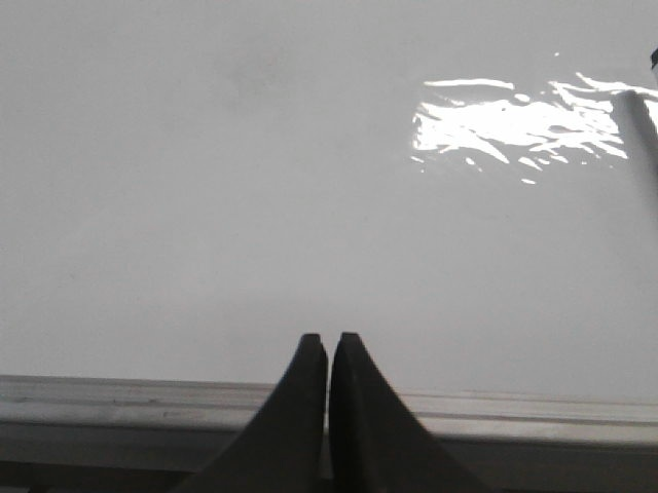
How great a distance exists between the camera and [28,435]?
21.1 cm

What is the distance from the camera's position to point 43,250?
244 millimetres

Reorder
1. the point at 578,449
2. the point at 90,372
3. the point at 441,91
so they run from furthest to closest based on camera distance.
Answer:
1. the point at 441,91
2. the point at 90,372
3. the point at 578,449

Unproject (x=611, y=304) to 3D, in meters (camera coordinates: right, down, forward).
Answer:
(0.121, 0.034, 0.220)

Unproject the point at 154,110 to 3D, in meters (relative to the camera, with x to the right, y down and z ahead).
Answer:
(-0.090, -0.059, 0.261)

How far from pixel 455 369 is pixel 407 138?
4.36 inches

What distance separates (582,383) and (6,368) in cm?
24.9

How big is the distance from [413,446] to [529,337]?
16.5 cm

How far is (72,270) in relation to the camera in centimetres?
24.0

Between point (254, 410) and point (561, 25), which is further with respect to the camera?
point (561, 25)

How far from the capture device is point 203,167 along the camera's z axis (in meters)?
0.251

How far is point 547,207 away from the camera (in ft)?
0.771

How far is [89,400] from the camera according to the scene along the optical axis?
22.0 centimetres

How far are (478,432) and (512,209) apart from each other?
0.326 feet

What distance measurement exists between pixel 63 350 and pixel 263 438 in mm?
194

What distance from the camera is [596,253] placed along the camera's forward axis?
0.227m

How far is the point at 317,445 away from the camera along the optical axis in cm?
7.3

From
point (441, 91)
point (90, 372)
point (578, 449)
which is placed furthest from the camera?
point (441, 91)

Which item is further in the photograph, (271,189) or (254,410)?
(271,189)

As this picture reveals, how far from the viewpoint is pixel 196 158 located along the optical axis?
9.94 inches

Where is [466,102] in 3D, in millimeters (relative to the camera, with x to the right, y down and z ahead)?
(70, -63, 259)

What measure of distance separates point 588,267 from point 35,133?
27.5 centimetres

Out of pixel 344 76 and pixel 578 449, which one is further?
pixel 344 76
